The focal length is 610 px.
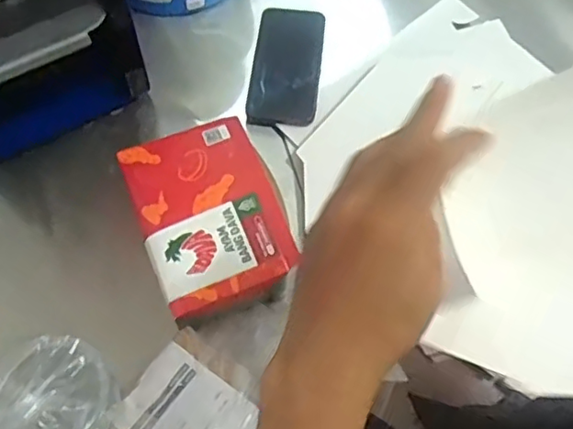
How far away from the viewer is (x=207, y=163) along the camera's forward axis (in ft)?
1.878

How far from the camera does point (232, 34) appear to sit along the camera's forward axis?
836 millimetres

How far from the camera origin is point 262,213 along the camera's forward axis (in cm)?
55.2

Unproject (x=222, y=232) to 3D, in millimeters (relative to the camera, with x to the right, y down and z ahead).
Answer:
(-58, 16, 548)

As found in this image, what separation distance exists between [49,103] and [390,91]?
36.9 centimetres

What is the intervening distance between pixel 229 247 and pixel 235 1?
395 millimetres

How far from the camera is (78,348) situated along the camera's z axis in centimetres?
47.2

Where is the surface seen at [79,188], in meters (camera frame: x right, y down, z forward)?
(-0.229, -0.029, 0.671)

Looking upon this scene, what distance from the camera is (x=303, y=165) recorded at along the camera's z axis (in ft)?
2.085

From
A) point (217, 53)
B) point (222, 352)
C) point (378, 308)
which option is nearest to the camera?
point (378, 308)

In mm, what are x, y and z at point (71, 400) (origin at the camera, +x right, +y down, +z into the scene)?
(-159, 137, 449)

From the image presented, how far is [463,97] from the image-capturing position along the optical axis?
69.8 cm

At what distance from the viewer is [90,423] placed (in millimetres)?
444

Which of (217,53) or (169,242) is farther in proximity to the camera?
(217,53)

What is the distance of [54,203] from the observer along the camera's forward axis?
67.2cm

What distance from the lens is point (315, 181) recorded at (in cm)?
62.7

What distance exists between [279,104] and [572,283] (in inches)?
13.95

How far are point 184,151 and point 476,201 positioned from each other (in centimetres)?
27.2

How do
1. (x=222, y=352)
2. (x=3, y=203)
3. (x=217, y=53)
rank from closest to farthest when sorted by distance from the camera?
(x=222, y=352)
(x=3, y=203)
(x=217, y=53)

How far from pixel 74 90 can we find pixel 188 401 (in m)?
0.347

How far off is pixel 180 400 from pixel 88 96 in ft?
1.124

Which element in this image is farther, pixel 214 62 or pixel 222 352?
pixel 214 62
